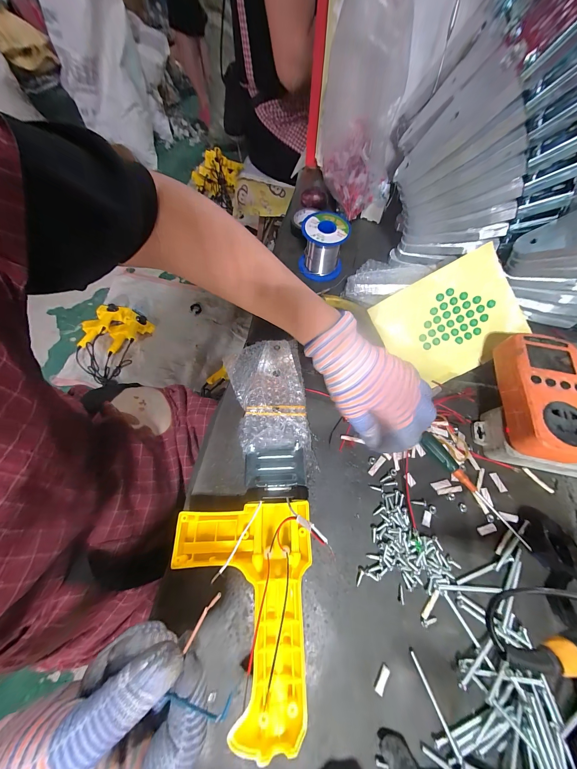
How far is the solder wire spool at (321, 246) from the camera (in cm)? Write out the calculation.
Edge pixels: (323, 211), (323, 282)
Actual size ~ 10.4 cm
Apparent size = 282 - 211 = 71 px
Focal length ~ 250 px
Depth = focal length * actual size / apparent size = 250 * 10.4 / 71 = 36.6 cm
